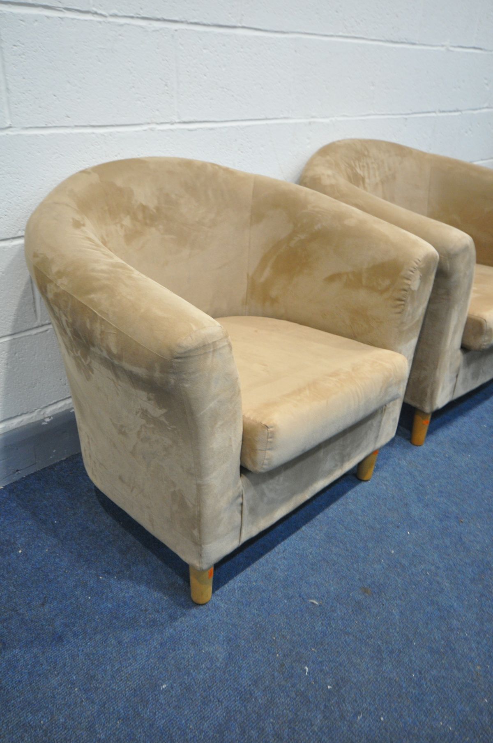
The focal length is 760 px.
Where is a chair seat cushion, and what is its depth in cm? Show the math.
Pixel: (304, 386)
Edge pixels: (241, 395), (406, 370)
Span in the image = √((406 − 241)² + (395 − 370)²) = 167 px
Physical span ≈ 44.0 cm
Distance from the camera = focal length × physical span ÷ span in the image = 760 × 44.0 ÷ 167 = 200.2 cm
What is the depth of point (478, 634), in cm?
196.8
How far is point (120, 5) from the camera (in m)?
2.12
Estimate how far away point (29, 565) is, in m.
2.08
